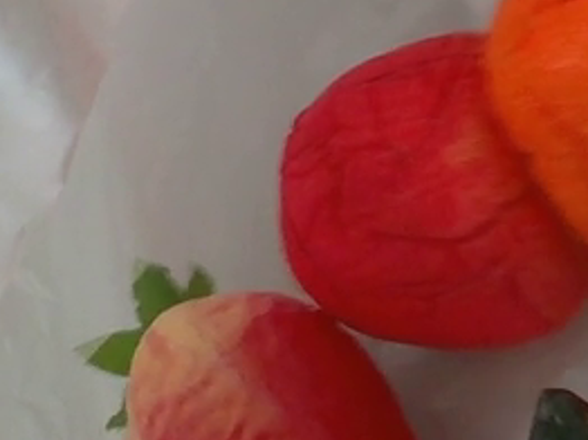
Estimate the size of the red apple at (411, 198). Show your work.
True span: about 5.7 cm
Edge pixels: (345, 74), (489, 346)
Apparent span = sqrt((489 - 345)^2 + (346 - 74)^2) = 308 px
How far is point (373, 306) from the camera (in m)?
0.159
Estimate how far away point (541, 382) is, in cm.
17.9
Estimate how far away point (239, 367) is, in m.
0.165
